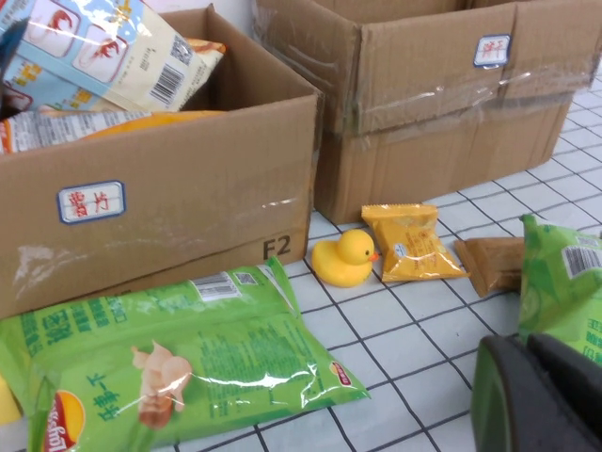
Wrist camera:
Query: Estimate how far from the lens the rubber duck near (341, 263) is.
Result: In camera coordinates, the rubber duck near (341, 263) has a depth of 0.457 m.
Query: Could a parallel gripper set to 0.03 m close around the rubber duck near (341, 263)? Answer yes or no.
Result: No.
Query: Which has more distance from the camera: the small orange snack packet near (415, 254) or the green bag near (212, 355)?
Result: Between the small orange snack packet near (415, 254) and the green bag near (212, 355), the one that lies farther from the camera is the small orange snack packet.
